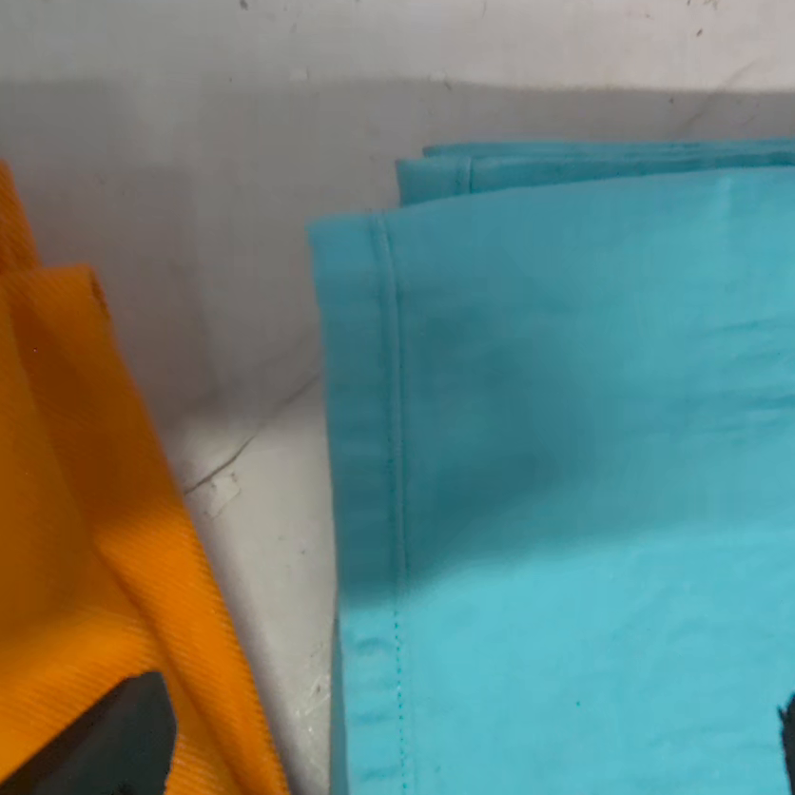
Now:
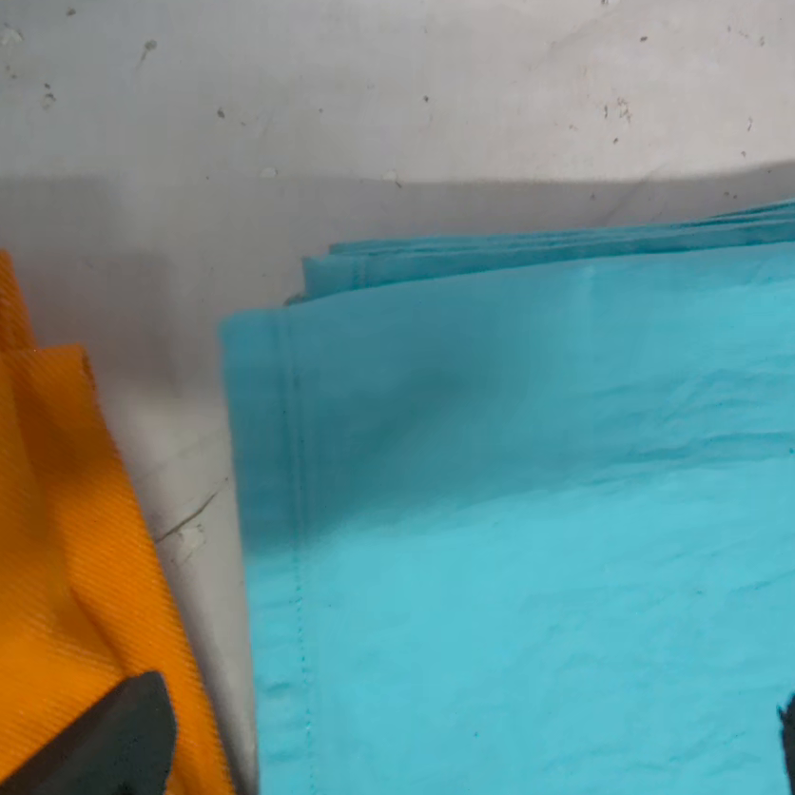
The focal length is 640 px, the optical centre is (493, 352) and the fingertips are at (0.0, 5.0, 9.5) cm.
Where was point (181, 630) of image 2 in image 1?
[215, 589]
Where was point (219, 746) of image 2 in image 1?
[260, 713]
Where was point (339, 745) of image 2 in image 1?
[430, 707]
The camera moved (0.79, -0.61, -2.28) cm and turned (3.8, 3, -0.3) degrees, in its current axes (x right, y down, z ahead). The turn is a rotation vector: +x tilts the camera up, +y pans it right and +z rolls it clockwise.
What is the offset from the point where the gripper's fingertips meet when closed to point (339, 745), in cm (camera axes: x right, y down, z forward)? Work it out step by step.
In image 1: (430, 707)
Lens distortion: small, but non-square pixels can throw off triangulation
Depth: about 15.6 cm
Right of the camera: about -3.8 cm
Down from the camera: about 9.0 cm
Offset = (right, down, depth) - fingertips = (-3.8, 9.0, 15.6) - (0.0, 5.0, 9.5) = (-3.8, 4.0, 6.1) cm
Would closing now pinch that exact spot? no
